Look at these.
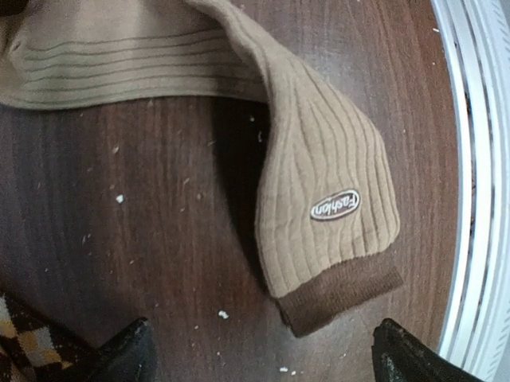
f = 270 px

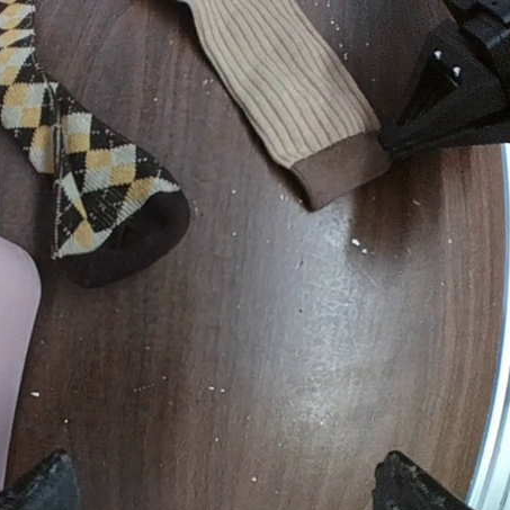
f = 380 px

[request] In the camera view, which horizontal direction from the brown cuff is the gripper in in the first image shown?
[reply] left
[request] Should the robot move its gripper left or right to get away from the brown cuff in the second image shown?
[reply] left
